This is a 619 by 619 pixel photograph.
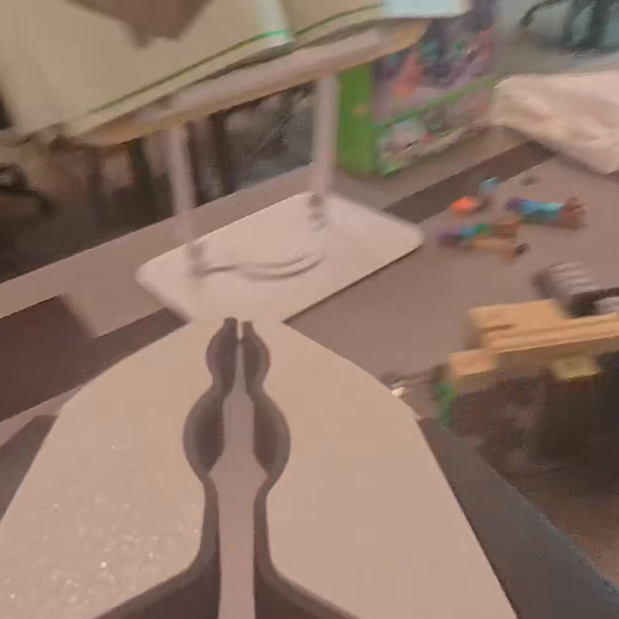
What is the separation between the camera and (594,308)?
1.068 ft

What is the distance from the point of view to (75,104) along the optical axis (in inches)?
14.46

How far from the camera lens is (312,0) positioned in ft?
1.447

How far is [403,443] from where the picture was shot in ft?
0.299

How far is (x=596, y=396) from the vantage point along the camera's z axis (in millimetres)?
320

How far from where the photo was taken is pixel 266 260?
1.751ft

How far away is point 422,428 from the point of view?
9.6 cm
